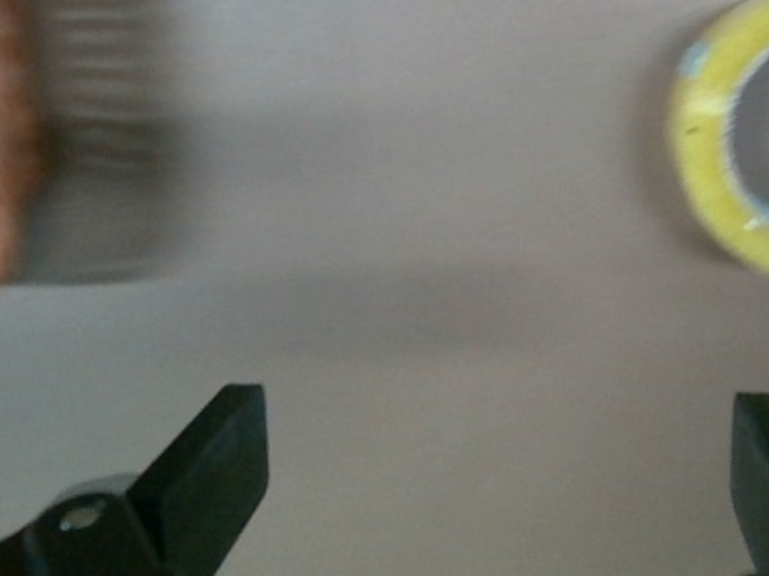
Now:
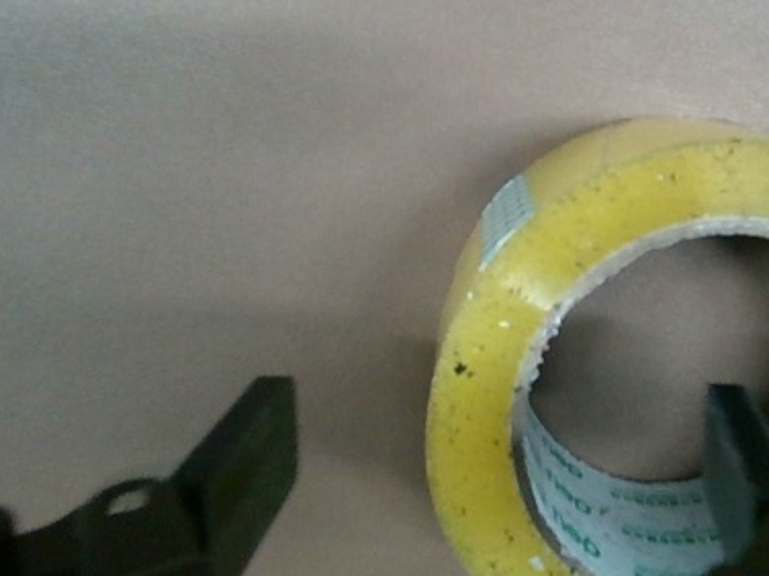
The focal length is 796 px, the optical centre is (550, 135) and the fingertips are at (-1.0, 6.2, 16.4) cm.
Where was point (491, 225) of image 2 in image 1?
[688, 66]
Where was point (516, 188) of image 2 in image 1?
[696, 46]
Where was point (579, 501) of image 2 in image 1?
out of view
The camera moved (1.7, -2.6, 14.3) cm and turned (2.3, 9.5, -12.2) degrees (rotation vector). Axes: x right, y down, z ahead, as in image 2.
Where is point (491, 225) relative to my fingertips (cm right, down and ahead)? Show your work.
Match in image 1: (688, 66)
Lens distortion: small
With the camera's turn undone = (688, 66) rotated by (-2.3, -9.5, 12.2) degrees = (563, 115)
Parallax in y = 115 − 225 = -110 px
Pixels from centre = 115 − 135 = -20 px
Depth = (focal length × move down − pixels from centre × move ahead) / parallax = (796 × (-2.6) − (-20) × 14.3) / (-110) = (-2069.6 − (-286)) / (-110) = -1783.6 / (-110) = 16.2 cm
Right of the camera = (x − centre x) × depth / focal length = (491 − 550) × 16.2 / 796 = -1.2 cm
Down from the camera = (y − centre y) × depth / focal length = (225 − 135) × 16.2 / 796 = 1.8 cm
Offset = (right, down, depth) − fingertips = (-1.2, 1.8, 16.2) − (-1.0, 6.2, 16.4) = (-0.2, -4.4, -0.2) cm
Would the fingertips close on that exact spot? no
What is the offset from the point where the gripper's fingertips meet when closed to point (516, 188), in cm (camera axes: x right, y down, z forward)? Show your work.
Match in image 1: (696, 46)
Lens distortion: small
With the camera's turn undone = (696, 46) rotated by (-2.3, -9.5, 12.2) degrees = (575, 98)
Parallax in y = 98 − 188 = -90 px
Pixels from centre = 98 − 135 = -37 px
Depth = (focal length × move down − pixels from centre × move ahead) / parallax = (796 × (-2.6) − (-37) × 14.3) / (-90) = (-2069.6 − (-529.1)) / (-90) = -1540.5 / (-90) = 17.1 cm
Right of the camera = (x − centre x) × depth / focal length = (516 − 550) × 17.1 / 796 = -0.7 cm
Down from the camera = (y − centre y) × depth / focal length = (188 − 135) × 17.1 / 796 = 1.1 cm
Offset = (right, down, depth) − fingertips = (-0.7, 1.1, 17.1) − (-1.0, 6.2, 16.4) = (0.3, -5.1, 0.7) cm
Would the fingertips close on that exact spot? no
